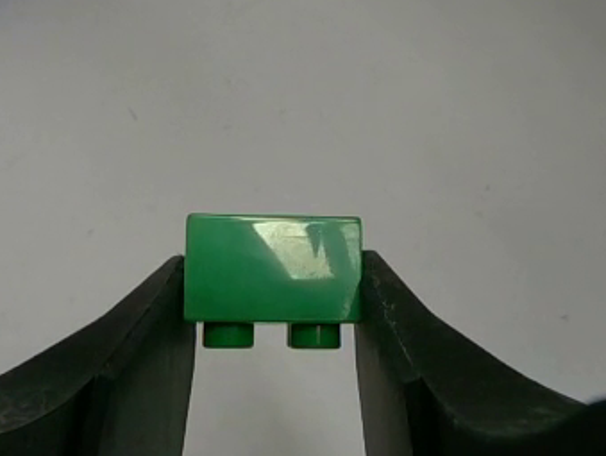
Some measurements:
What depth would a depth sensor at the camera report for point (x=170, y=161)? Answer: Maybe 42.2 cm.
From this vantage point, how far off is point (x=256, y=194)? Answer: Close to 39.7 cm.
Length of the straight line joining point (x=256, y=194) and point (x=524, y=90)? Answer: They're about 15.8 cm apart.
